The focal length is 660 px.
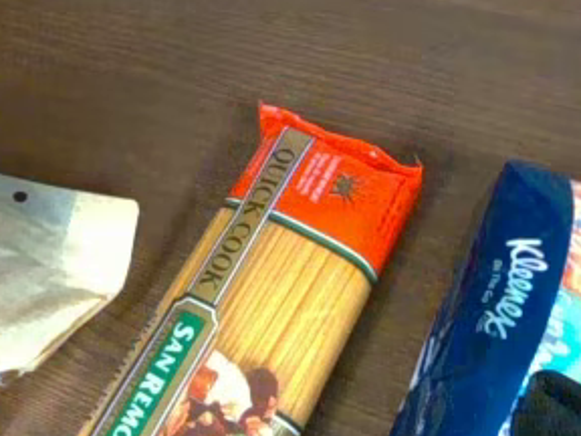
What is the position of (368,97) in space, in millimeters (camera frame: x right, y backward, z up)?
(43, -382, 69)

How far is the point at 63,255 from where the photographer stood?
0.320 metres

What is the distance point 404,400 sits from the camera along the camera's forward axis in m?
0.285

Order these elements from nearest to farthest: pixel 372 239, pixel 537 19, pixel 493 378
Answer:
pixel 493 378
pixel 372 239
pixel 537 19

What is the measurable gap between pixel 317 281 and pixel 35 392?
0.477 ft

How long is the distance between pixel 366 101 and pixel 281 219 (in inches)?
4.43

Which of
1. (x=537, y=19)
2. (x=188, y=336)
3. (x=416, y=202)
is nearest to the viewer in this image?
(x=188, y=336)

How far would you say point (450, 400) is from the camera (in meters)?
0.248

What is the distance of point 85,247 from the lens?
1.059ft

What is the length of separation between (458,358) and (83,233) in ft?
0.610

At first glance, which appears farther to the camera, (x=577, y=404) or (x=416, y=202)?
(x=416, y=202)

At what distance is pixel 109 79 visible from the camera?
39.3 centimetres

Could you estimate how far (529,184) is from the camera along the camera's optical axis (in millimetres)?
286

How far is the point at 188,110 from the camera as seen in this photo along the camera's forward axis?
1.250 feet

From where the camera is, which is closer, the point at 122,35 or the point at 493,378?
the point at 493,378

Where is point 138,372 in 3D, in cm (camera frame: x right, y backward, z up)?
(-6.5, -27.6, -6.6)

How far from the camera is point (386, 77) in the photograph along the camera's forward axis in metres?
0.388

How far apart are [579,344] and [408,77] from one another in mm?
190

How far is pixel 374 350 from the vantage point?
12.39 inches

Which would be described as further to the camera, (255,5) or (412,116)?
(255,5)

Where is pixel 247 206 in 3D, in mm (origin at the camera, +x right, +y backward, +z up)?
(-21, -308, 5)

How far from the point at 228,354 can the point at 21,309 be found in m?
0.098

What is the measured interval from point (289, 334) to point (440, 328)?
0.062 m
